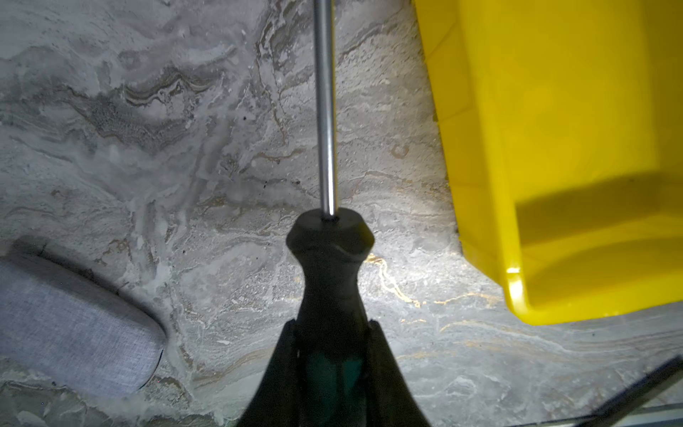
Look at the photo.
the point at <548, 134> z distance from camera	19 centimetres
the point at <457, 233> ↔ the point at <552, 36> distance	16 centimetres
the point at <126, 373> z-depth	20 centimetres
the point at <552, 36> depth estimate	18 centimetres
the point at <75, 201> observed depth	21 centimetres
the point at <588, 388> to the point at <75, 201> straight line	49 centimetres
